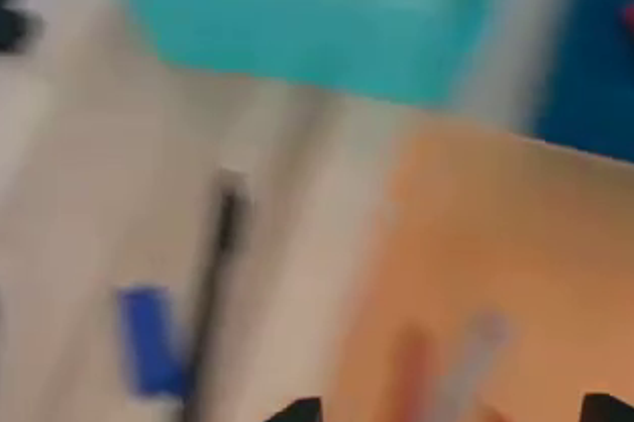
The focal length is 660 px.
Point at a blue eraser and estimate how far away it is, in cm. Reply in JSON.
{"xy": [156, 376], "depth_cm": 28.5}
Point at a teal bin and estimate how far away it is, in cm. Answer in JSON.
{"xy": [350, 17], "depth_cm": 30.1}
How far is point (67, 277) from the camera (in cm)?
29.8
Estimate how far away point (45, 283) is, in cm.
29.6
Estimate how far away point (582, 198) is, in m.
0.339
